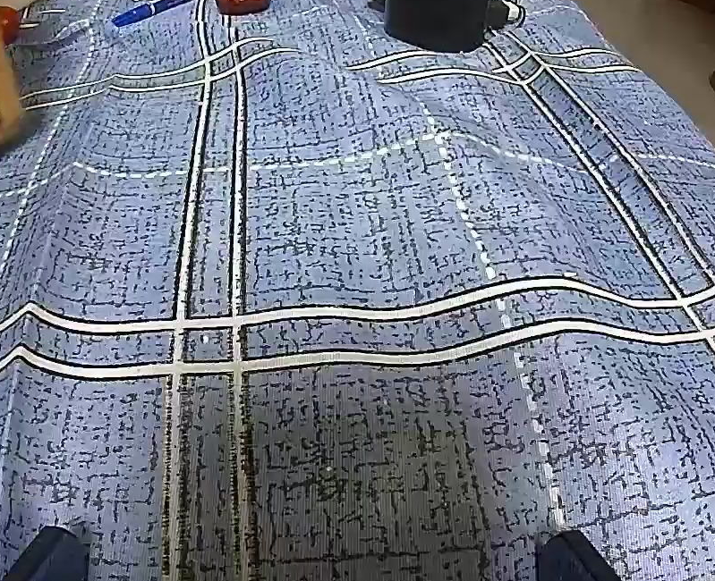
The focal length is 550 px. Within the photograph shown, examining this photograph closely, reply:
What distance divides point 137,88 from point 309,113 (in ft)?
0.291

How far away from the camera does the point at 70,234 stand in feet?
0.541

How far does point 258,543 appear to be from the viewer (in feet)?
0.349

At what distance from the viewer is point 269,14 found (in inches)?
11.66

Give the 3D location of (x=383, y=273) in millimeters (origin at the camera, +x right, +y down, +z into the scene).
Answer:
(8, -5, 161)

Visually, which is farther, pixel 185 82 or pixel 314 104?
pixel 185 82

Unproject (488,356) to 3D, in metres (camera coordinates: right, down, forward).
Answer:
(0.035, 0.017, 0.142)

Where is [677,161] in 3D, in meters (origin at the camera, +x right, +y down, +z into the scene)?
(0.136, -0.059, 0.201)

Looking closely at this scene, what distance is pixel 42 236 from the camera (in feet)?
0.537

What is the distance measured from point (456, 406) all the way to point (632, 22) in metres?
3.533

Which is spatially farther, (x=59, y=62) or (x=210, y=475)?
(x=59, y=62)

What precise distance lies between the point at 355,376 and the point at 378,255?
0.044 meters

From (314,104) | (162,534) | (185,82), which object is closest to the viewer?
(162,534)

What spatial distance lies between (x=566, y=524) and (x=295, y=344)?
0.266ft

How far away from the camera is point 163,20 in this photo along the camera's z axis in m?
0.287

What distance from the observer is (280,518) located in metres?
0.111

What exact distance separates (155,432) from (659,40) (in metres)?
3.475

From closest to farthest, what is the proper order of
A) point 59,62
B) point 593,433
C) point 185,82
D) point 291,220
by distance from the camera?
point 593,433, point 291,220, point 185,82, point 59,62

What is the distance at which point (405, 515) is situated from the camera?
11.2 cm

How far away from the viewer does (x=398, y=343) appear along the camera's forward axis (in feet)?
0.472

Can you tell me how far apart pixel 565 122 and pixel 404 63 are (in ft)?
0.256

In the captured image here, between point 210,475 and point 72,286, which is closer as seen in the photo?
point 210,475

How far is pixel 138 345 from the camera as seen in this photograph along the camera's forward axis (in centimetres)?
13.8
